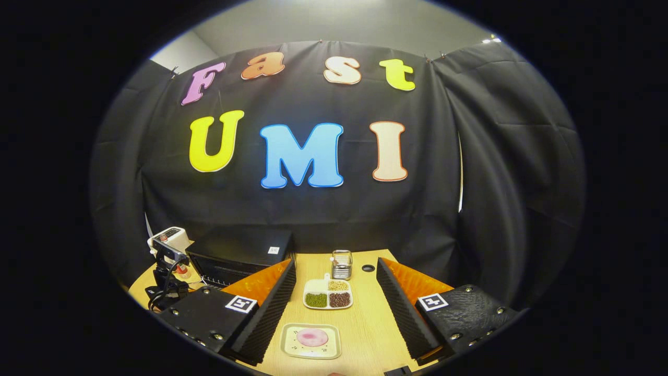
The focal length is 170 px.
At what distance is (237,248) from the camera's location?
0.419 meters

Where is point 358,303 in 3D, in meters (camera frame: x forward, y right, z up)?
(0.411, 0.075, -0.399)

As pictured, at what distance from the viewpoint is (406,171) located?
668mm

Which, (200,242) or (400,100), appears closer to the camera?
(200,242)

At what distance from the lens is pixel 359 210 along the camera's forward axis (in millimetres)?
687

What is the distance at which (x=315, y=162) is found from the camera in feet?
2.061

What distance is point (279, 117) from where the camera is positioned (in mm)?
582

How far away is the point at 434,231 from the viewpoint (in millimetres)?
669

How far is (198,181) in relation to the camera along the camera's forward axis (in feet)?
1.875

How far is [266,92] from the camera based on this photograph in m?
0.551

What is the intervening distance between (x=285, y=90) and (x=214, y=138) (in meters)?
0.388

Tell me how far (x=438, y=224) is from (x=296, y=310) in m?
0.712

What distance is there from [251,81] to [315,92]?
322 millimetres

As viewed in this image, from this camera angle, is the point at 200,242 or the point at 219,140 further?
the point at 219,140

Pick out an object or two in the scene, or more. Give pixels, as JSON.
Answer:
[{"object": "plate", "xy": [292, 347]}]

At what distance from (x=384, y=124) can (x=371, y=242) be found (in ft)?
1.961

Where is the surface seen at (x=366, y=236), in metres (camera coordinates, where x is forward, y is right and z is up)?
(0.715, 0.139, -0.228)
